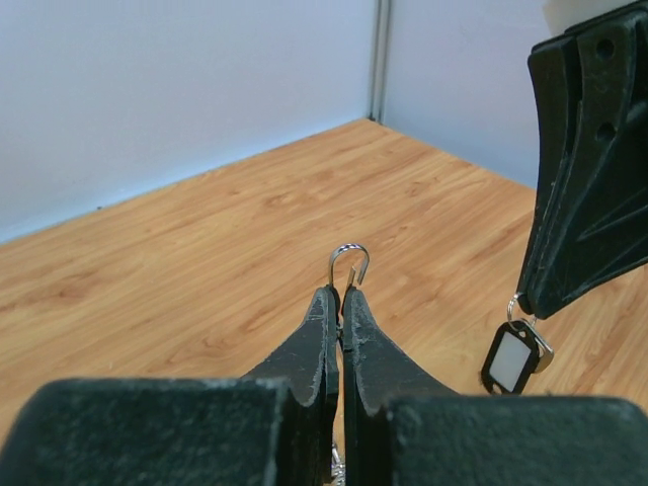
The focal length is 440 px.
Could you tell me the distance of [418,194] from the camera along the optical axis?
0.725m

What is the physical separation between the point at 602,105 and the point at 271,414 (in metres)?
0.194

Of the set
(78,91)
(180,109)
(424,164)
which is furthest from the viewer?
(424,164)

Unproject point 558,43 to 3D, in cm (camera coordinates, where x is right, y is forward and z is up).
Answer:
(10.2, 18.5, 8.7)

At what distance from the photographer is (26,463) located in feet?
0.105

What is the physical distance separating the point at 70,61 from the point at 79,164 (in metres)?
0.143

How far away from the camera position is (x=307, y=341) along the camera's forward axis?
9.7 centimetres

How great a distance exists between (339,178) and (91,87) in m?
0.392

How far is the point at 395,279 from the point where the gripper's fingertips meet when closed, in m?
0.418

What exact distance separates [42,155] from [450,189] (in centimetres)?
61.7

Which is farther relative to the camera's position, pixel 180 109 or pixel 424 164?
pixel 424 164

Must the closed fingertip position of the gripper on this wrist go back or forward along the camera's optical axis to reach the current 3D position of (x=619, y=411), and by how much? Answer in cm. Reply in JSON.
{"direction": "back", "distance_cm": 11.6}

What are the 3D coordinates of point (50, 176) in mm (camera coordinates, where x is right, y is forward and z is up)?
(-387, 634, 94)

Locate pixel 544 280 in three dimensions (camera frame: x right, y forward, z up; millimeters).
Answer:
(96, 185, -17)

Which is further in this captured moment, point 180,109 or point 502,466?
point 180,109

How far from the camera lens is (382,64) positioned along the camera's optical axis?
0.954 meters

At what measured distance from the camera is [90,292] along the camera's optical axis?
535 millimetres

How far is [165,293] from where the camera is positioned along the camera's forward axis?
1.750 ft

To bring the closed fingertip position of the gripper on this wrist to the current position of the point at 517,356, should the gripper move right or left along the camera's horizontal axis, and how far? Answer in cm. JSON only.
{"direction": "right", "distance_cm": 8.1}

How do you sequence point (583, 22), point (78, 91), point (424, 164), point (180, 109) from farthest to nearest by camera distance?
point (424, 164) → point (180, 109) → point (78, 91) → point (583, 22)

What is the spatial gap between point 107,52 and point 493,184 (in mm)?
631

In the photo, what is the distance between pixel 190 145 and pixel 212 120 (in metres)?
0.055

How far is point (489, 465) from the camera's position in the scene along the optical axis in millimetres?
30

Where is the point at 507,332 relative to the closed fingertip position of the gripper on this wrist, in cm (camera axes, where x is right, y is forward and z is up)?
(7.9, 4.6, -2.2)

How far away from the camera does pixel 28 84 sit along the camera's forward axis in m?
0.570

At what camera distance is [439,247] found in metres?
0.610
